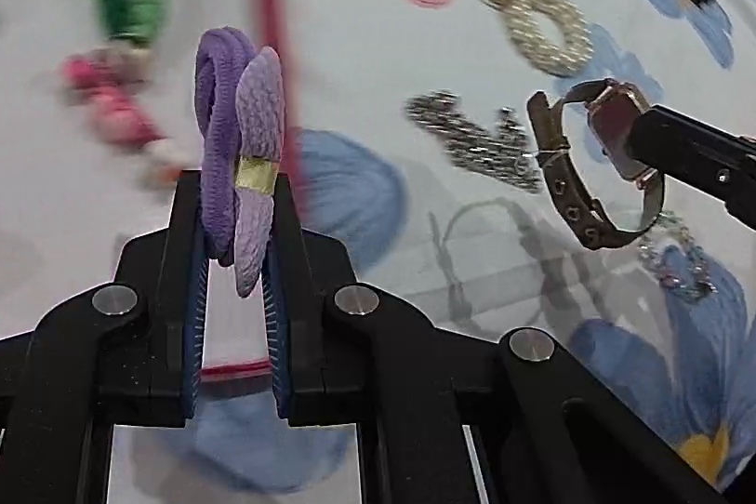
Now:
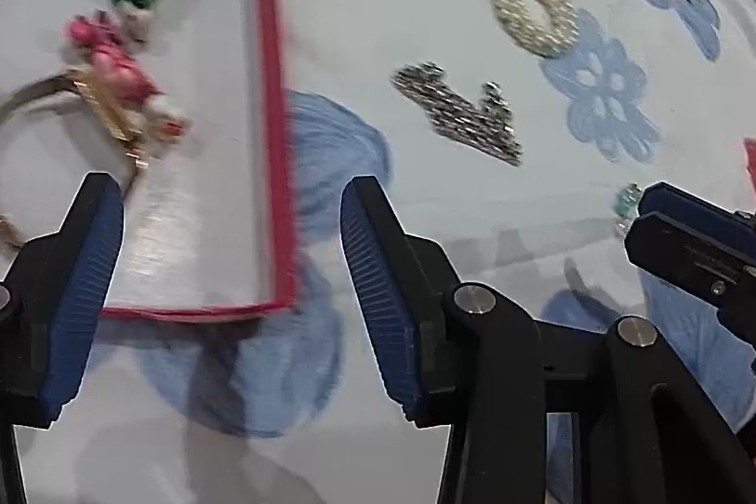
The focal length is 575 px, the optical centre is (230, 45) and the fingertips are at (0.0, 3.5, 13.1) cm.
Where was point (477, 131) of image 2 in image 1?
[494, 159]
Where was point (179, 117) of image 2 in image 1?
[181, 161]
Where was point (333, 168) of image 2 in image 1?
[346, 209]
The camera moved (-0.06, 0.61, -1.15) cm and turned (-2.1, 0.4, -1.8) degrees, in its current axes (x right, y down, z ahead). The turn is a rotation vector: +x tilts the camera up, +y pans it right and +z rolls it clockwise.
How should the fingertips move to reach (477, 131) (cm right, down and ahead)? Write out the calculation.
Same point in image 1: (494, 159)
Lens distortion: too large to triangulate
Estimated depth ≈ 24.8 cm
Right of the camera ≈ 11.5 cm
Down from the camera ≈ 4.0 cm
Offset = (right, down, depth) - fingertips = (11.5, 4.0, 24.8) - (0.0, 3.5, 13.1) = (11.5, 0.5, 11.7) cm
Between the fingers? no
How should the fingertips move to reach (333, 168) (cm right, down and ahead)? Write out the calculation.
Same point in image 1: (346, 209)
Lens distortion: too large to triangulate
Estimated depth ≈ 21.5 cm
Right of the camera = (x - centre x) · depth / focal length = (333 - 230) · 21.5 / 575 = 3.9 cm
Down from the camera = (y - centre y) · depth / focal length = (168 - 45) · 21.5 / 575 = 4.6 cm
Offset = (right, down, depth) - fingertips = (3.9, 4.6, 21.5) - (0.0, 3.5, 13.1) = (3.9, 1.1, 8.4) cm
Between the fingers? no
